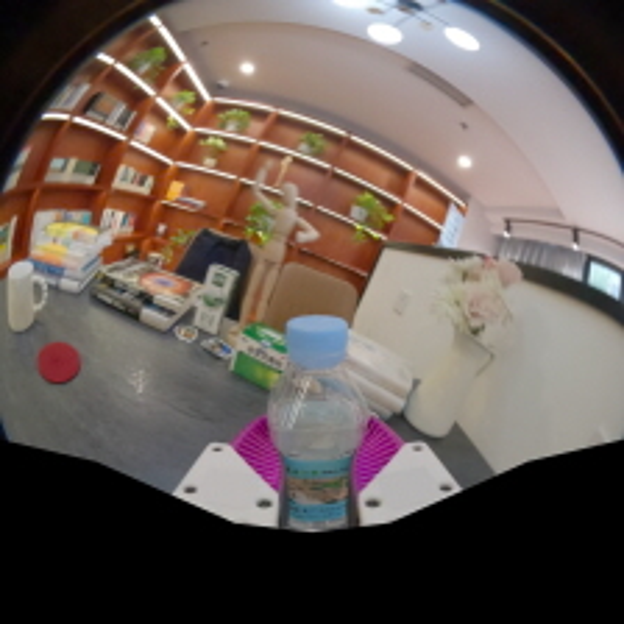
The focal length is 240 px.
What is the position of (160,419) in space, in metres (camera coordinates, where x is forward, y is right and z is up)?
(0.216, -0.175, -0.124)

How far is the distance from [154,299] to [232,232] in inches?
81.18

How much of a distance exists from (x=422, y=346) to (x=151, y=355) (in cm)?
73.7

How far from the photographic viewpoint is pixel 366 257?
244.9 centimetres

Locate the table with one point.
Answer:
[112, 413]

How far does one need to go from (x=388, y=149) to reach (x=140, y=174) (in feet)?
7.977

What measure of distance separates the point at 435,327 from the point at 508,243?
94.54 inches

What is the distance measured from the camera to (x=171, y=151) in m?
1.868

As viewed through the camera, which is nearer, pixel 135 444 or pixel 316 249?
pixel 135 444

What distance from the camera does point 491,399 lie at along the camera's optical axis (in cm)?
40.4

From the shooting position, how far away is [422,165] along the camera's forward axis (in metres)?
2.016

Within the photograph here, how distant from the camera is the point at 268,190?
2122mm

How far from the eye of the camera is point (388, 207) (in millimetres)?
2299

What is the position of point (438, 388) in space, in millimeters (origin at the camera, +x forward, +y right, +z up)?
(395, 233, -145)

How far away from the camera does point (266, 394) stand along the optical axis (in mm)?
359

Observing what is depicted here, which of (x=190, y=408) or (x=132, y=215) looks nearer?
(x=190, y=408)

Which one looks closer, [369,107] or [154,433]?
[154,433]

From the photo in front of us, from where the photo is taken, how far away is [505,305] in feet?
1.031

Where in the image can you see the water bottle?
(321, 419)
